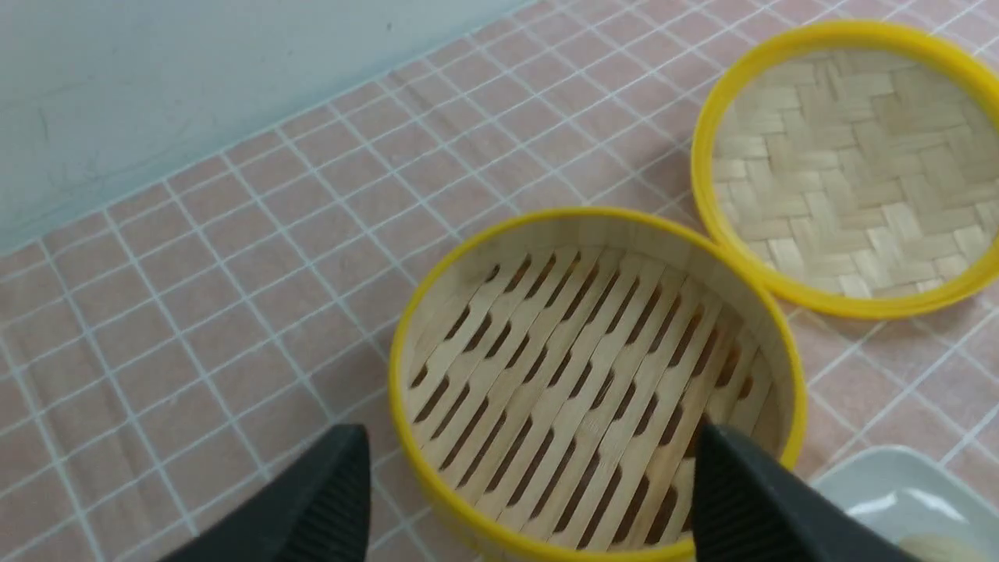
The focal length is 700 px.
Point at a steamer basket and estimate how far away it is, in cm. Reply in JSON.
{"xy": [591, 334], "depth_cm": 43.5}
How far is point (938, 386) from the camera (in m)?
0.436
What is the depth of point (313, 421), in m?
0.436
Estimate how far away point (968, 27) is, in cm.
63.9
